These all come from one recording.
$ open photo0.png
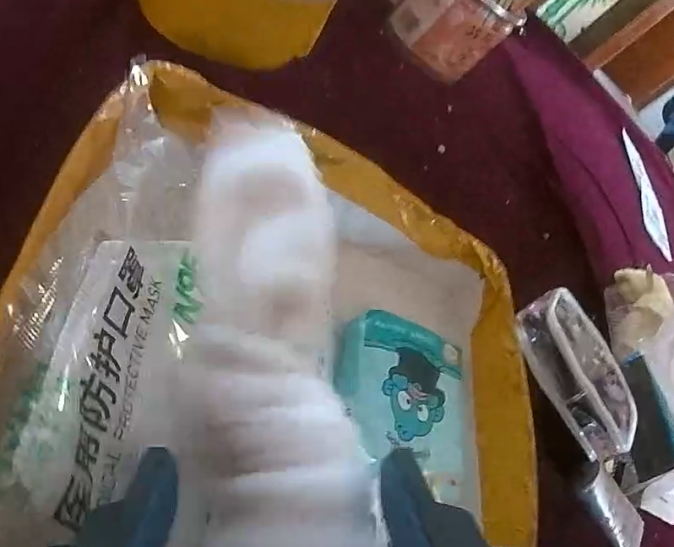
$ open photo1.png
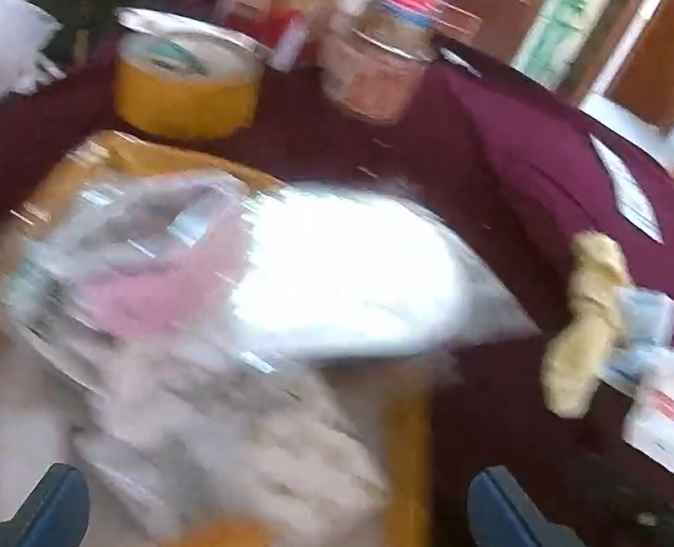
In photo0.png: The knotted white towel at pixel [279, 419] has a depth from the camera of 124 mm.
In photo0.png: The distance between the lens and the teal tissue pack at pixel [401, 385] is 192 mm.
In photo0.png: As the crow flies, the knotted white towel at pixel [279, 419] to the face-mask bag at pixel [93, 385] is 46 mm.
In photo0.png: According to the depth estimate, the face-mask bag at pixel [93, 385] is 104 mm from the camera.
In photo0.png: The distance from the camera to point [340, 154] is 209 mm.
